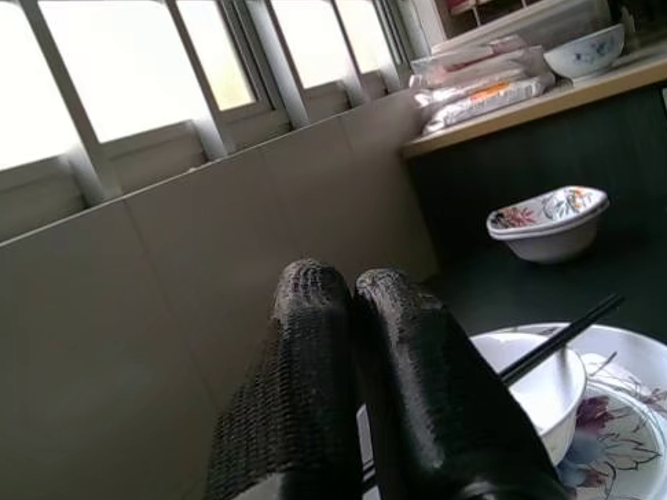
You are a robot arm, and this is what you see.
A string stretched from the surface at (383, 136) to the surface at (238, 58) would measure 9.7 in.
Along the camera's viewing axis, the surface at (164, 308) is 18.3 in out.
Checking the surface at (598, 331) against the surface at (440, 89), the farther from the camera turns out to be the surface at (440, 89).
Of the two, the surface at (604, 205) and the surface at (238, 58), the farther is the surface at (238, 58).
Ranking the surface at (383, 136) and the surface at (40, 311) by depth, the farther comes out as the surface at (383, 136).
Measured in 3D, the distance from the surface at (164, 308) to the surface at (598, 331) is 13.1 in.
